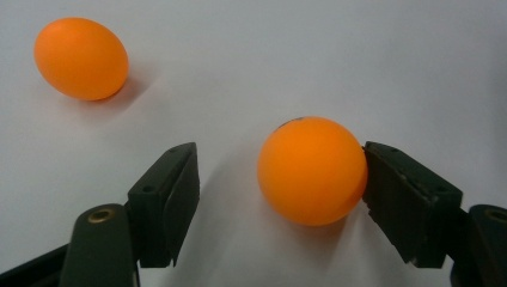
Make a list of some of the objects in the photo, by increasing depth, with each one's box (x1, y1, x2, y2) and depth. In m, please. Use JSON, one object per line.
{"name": "orange ball", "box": [257, 117, 367, 226], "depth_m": 0.081}
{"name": "orange ball", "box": [33, 18, 129, 100], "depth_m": 0.117}

